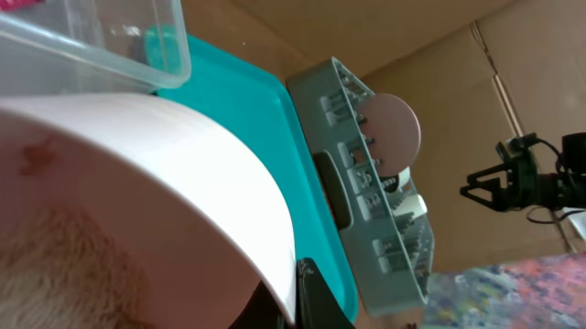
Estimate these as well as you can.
### Tell me the distance from the viewpoint to the surface at (69, 79). Roughly is fine.
141 mm

### The surface at (219, 15): more than 200 mm from the lens or not? (Y/N)
Y

### How far away does the surface at (429, 212) sit from the point where this was shot? Roughly is fine.
1071 mm

### what is distance of the surface at (443, 204) to the camera
Roughly is fine.
1050 mm

### what is distance of the surface at (521, 300) to the camera
Roughly is fine.
1035 mm

### Depth of the surface at (466, 209) from the viewer? Roughly is fine.
1024 mm

